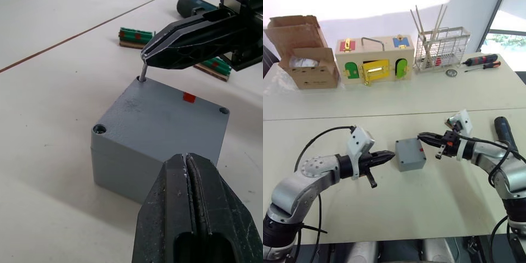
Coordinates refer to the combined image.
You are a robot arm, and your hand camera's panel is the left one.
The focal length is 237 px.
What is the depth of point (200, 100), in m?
0.167
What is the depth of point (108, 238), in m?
0.155
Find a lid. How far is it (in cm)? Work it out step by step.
Position in the image: (159, 113)
Opposite edges: (107, 111), (224, 132)
Apparent size = √((224 − 107)² + (132 − 111)²) = 119 px
Real size ≈ 7.7 cm
Depth = focal length × real size / apparent size = 237 × 7.7 / 119 = 15.3 cm
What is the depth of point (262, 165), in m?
0.227
